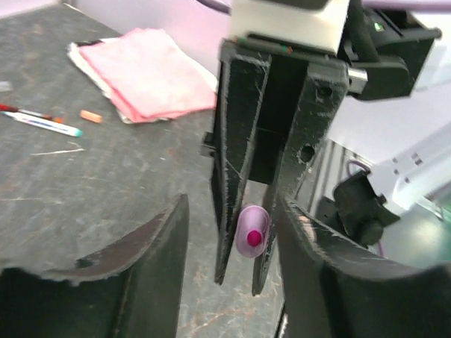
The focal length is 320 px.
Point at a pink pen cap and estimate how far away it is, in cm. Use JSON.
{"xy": [252, 230], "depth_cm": 14.4}
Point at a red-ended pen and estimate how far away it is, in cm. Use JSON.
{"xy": [1, 107], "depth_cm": 48.2}
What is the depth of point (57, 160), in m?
0.463
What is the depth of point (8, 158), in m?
0.437
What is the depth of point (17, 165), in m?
0.435
